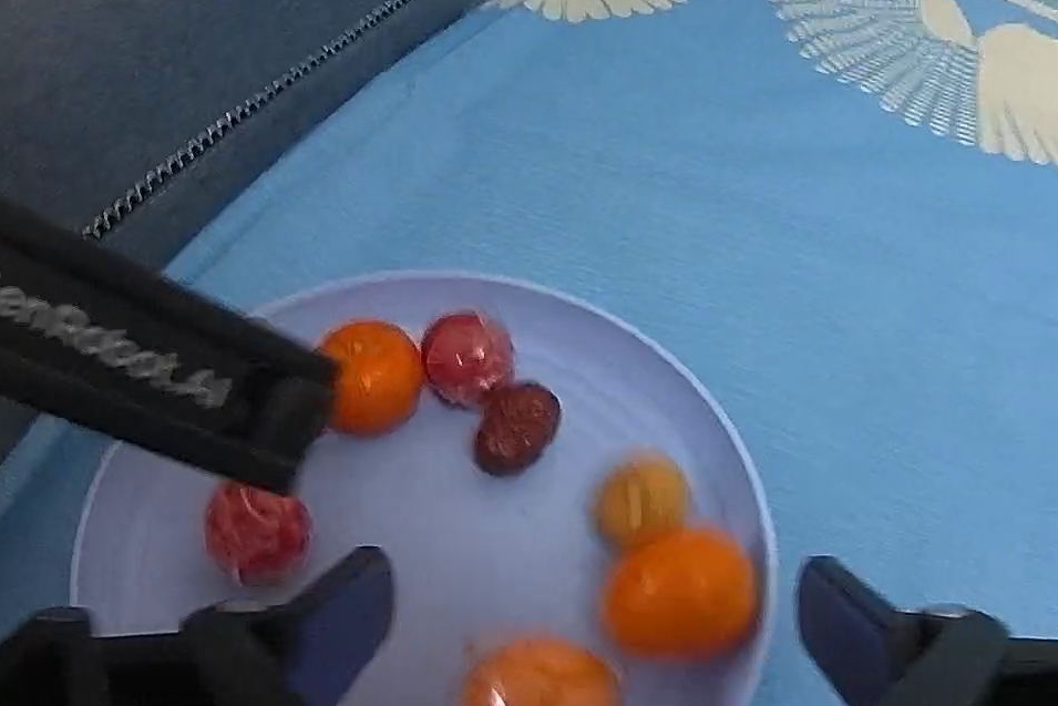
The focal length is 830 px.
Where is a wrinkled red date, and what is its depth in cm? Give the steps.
Pixel: (521, 416)
Edge pixels: (506, 474), (528, 384)
Apparent size = √((528 − 506)² + (474 − 384)²) = 93 px
True size ≈ 2.9 cm
Depth = focal length × true size ÷ apparent size = 830 × 2.9 ÷ 93 = 25.9 cm
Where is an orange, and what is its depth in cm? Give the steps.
Pixel: (680, 596)
Edge pixels: (604, 592), (758, 592)
Apparent size = 758 − 604 = 154 px
True size ≈ 4.0 cm
Depth = focal length × true size ÷ apparent size = 830 × 4.0 ÷ 154 = 21.6 cm
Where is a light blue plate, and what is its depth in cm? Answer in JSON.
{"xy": [495, 561], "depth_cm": 23.9}
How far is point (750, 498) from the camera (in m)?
0.23
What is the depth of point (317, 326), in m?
0.27
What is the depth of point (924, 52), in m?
0.45
